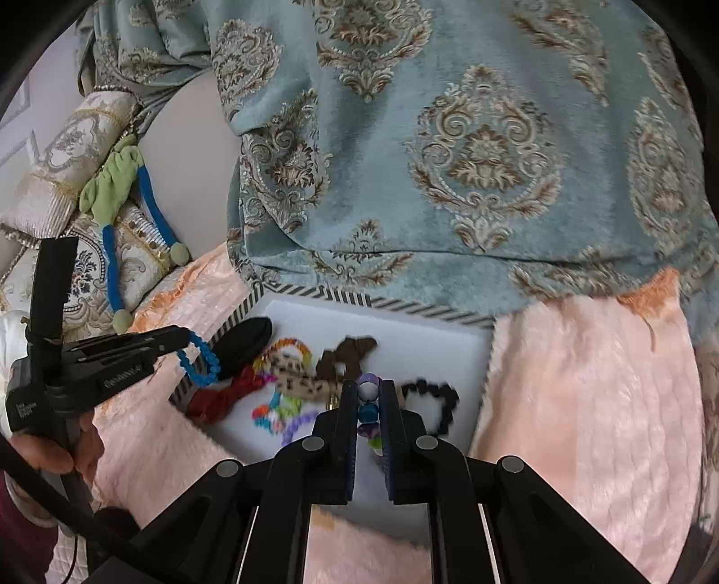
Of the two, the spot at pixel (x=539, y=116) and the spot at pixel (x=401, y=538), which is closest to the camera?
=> The spot at pixel (x=401, y=538).
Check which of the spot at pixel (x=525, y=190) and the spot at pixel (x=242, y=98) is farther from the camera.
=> The spot at pixel (x=242, y=98).
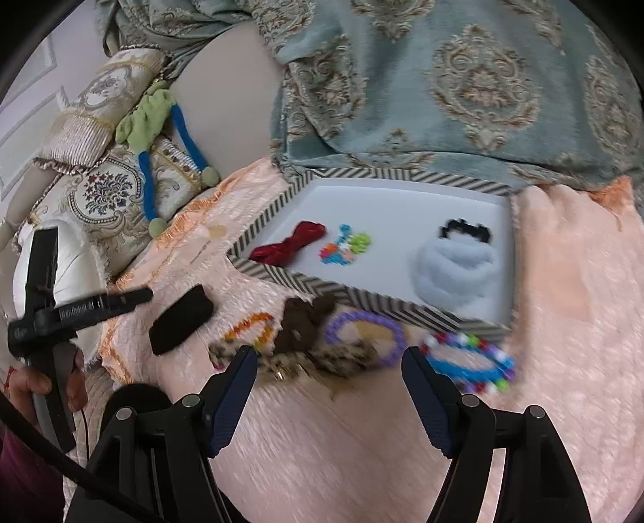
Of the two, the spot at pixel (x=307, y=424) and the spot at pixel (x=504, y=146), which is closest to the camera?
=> The spot at pixel (x=307, y=424).
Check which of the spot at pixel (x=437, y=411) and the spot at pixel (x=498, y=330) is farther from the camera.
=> The spot at pixel (x=498, y=330).
